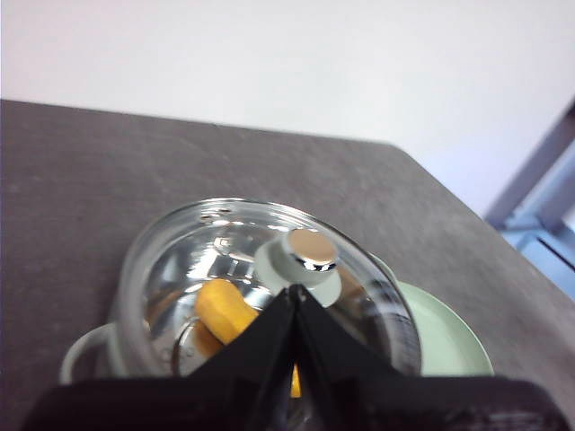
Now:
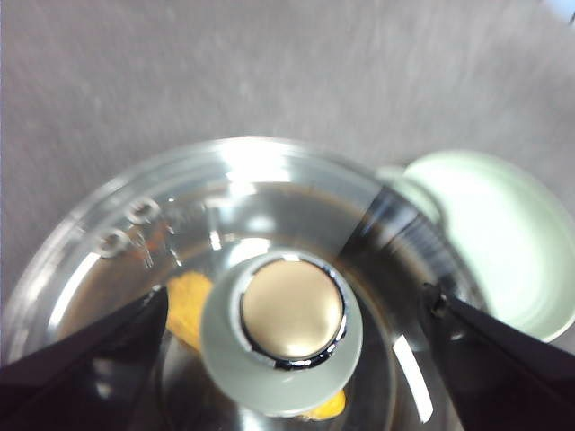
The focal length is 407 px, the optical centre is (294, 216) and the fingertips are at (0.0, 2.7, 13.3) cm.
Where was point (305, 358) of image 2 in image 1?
[312, 264]
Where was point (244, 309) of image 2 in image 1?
[289, 238]
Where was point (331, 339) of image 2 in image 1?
[326, 263]
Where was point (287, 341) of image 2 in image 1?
[306, 256]
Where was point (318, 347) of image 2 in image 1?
[320, 263]
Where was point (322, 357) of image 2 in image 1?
[321, 268]
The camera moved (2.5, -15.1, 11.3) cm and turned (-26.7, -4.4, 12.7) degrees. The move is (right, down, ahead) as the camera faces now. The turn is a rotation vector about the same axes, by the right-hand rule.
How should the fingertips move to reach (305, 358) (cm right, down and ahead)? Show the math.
Match in image 1: (312, 264)
Lens distortion: small
With the camera's turn undone = (312, 264) rotated by (26.7, 4.4, -12.7) degrees = (334, 60)
Parallax in y = 60 − 358 = -298 px
Pixels from centre = 60 − 216 = -156 px
Depth = (focal length × move down − pixels from centre × move ahead) ÷ parallax = (407 × (-15.1) − (-156) × 11.3) ÷ (-298) = (-6145.7 − (-1762.8)) ÷ (-298) = -4382.9 ÷ (-298) = 14.7 cm
Right of the camera = (x − centre x) × depth ÷ focal length = (305 − 294) × 14.7 ÷ 407 = 0.4 cm
Down from the camera = (y − centre y) × depth ÷ focal length = (358 − 216) × 14.7 ÷ 407 = 5.1 cm
Offset = (right, down, depth) − fingertips = (0.4, 5.1, 14.7) − (0.0, 2.7, 13.3) = (0.4, 2.4, 1.4) cm
Is that point where the fingertips would close? no
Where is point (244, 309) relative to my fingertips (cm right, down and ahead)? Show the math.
Match in image 1: (289, 238)
Lens distortion: small
With the camera's turn undone = (289, 238) rotated by (26.7, 4.4, -12.7) degrees = (304, 36)
Parallax in y = 36 − 309 = -273 px
Pixels from centre = 36 − 216 = -180 px
Depth = (focal length × move down − pixels from centre × move ahead) ÷ parallax = (407 × (-15.1) − (-180) × 11.3) ÷ (-273) = (-6145.7 − (-2034)) ÷ (-273) = -4111.7 ÷ (-273) = 15.1 cm
Right of the camera = (x − centre x) × depth ÷ focal length = (244 − 294) × 15.1 ÷ 407 = -1.9 cm
Down from the camera = (y − centre y) × depth ÷ focal length = (309 − 216) × 15.1 ÷ 407 = 3.5 cm
Offset = (right, down, depth) − fingertips = (-1.9, 3.5, 15.1) − (0.0, 2.7, 13.3) = (-1.9, 0.8, 1.8) cm
Is that point where the fingertips would close? maybe
